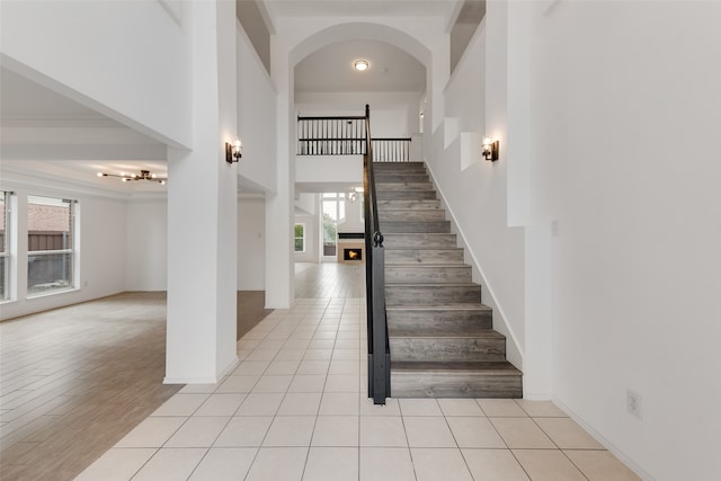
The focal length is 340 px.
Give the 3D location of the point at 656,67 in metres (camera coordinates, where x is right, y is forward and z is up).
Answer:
(1.52, 1.75, 0.89)

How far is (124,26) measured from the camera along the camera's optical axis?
2242mm

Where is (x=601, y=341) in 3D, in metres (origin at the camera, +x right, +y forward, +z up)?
(1.51, 2.15, -0.64)

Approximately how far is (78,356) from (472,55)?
583 cm

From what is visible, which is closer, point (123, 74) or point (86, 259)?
point (123, 74)

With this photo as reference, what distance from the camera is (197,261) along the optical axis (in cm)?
308

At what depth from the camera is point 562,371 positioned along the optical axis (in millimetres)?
2549

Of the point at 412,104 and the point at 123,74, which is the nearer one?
the point at 123,74

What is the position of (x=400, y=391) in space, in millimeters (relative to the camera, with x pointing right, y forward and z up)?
(324, 2771, -1225)

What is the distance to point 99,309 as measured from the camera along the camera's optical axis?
637 cm

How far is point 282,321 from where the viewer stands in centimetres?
521

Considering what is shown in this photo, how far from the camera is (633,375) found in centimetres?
189

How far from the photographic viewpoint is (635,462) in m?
1.88

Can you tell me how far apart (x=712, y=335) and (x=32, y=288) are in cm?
874

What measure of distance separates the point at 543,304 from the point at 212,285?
2803 mm

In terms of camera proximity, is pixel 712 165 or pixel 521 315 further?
pixel 521 315

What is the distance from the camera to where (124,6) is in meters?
2.24

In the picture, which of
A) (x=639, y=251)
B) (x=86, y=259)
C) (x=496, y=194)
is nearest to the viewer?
(x=639, y=251)

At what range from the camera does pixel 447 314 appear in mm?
3301

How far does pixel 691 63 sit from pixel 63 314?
8.21 meters

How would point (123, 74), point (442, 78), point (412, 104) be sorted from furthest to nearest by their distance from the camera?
point (412, 104) → point (442, 78) → point (123, 74)

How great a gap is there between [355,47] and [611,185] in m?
6.60

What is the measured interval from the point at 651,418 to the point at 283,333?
12.4 feet
